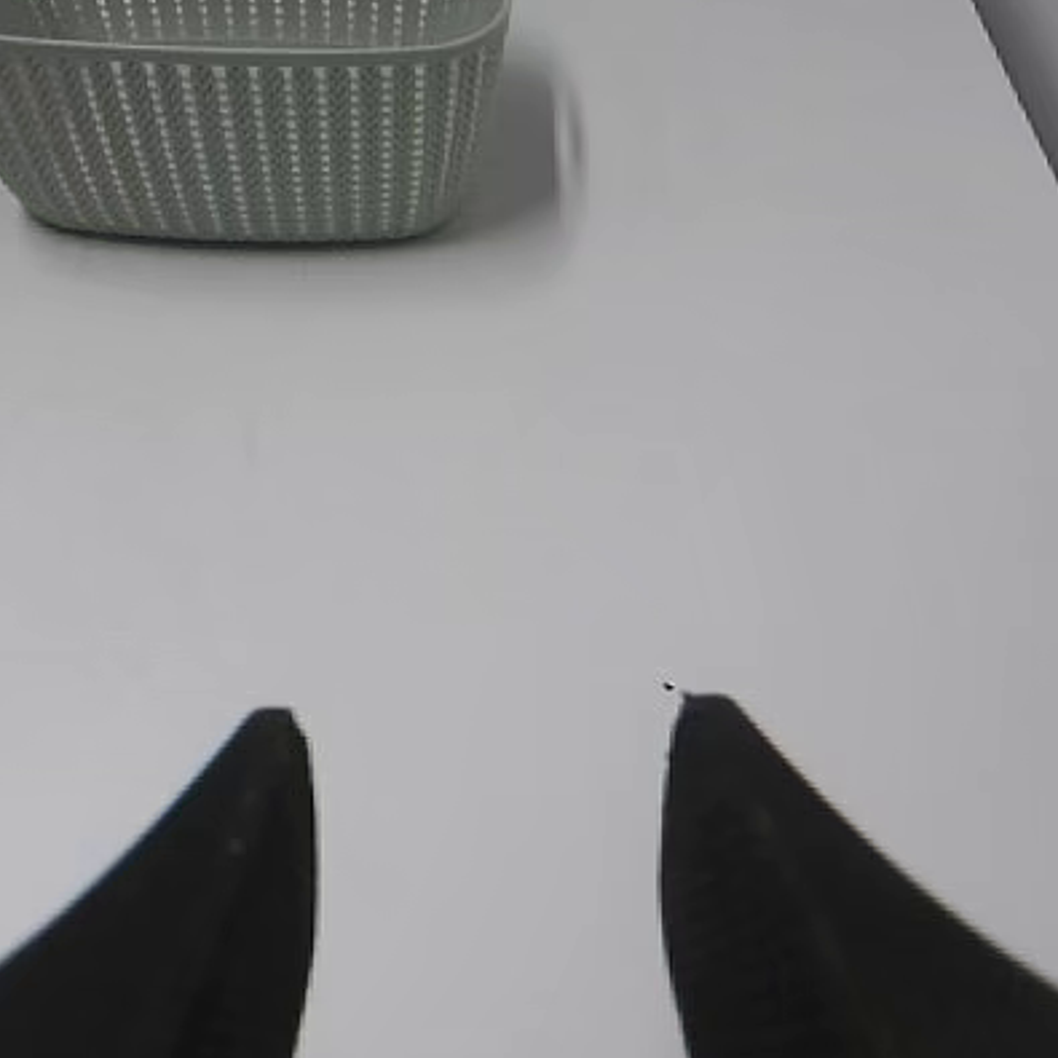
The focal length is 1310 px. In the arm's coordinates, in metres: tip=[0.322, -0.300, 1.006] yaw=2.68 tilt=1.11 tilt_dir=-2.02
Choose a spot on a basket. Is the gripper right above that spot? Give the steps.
Basket: at (239, 100)
Where the gripper would land: below the picture
Offset right in the picture ≈ -0.080 m
Offset up in the picture ≈ 0.329 m
Picture right, in the arm's axes = (cos(yaw), sin(yaw)) = (cos(2.68), sin(2.68)) = (-0.895, 0.445)
Picture up, in the arm's axes = (-sin(yaw), cos(yaw)) = (-0.445, -0.895)
Move = offset right × picture right + offset up × picture up = -0.080 × (-0.895, 0.445) + 0.329 × (-0.445, -0.895) = (-0.075, -0.330) m
New position = tip + move = (0.322, -0.300) + (-0.075, -0.330) = (0.247, -0.630) m
Distance to move = √((-0.075)² + (-0.330)²) = 0.338 m
Lined up (within 0.02 m)? 0.338 ≥ 0.02, so no
